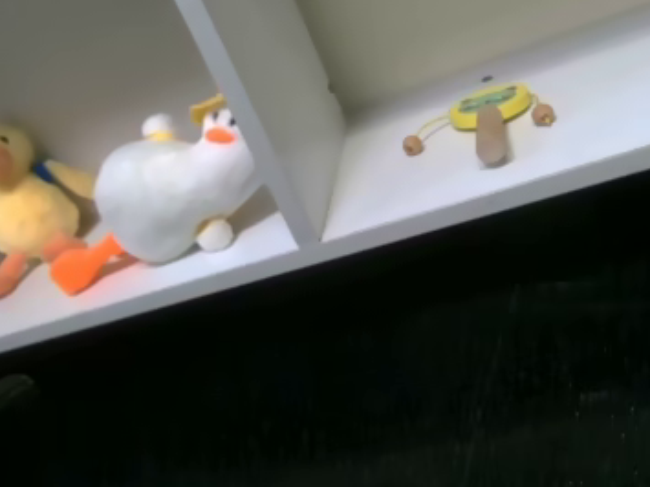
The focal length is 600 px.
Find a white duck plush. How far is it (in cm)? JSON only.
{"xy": [176, 185], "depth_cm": 34.9}
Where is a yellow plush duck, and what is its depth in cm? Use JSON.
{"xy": [22, 205], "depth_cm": 45.4}
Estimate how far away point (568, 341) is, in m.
0.315
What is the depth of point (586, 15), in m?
0.442
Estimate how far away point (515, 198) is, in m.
0.296
